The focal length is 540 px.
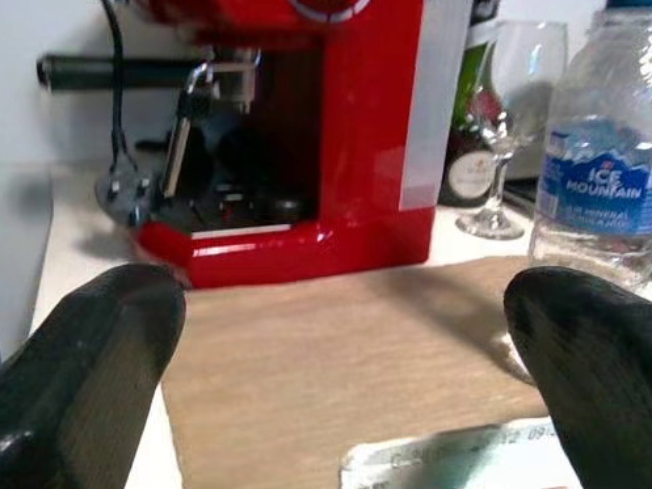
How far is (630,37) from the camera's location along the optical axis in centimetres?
24.6

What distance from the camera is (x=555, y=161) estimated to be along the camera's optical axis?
0.272 m

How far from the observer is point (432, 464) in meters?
0.113

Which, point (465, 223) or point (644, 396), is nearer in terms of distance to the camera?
point (644, 396)

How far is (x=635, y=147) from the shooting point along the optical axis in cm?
24.8

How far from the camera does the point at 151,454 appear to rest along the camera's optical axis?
0.817 feet

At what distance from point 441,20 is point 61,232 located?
14.60 inches

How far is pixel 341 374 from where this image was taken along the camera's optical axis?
1.021 ft

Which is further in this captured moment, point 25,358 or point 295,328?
point 295,328

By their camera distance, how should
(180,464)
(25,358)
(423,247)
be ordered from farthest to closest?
(423,247) > (180,464) > (25,358)

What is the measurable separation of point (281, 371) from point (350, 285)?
4.77 inches

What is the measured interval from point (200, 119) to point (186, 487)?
8.94 inches

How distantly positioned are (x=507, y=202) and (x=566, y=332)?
0.556m

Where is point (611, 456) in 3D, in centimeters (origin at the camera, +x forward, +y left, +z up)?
(7.6, -3.9, -2.9)

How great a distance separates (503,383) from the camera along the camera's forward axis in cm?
31.5

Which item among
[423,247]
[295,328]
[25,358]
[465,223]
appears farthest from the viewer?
[465,223]

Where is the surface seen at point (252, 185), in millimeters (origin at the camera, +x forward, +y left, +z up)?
(477, 67, 53)

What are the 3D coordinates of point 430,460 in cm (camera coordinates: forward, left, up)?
(11.3, -2.2, -4.5)

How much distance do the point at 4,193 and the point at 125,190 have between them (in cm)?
21.9

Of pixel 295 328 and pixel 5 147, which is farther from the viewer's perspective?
pixel 5 147

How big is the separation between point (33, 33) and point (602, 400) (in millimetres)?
554

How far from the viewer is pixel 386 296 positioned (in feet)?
1.316

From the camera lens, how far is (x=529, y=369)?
0.101m
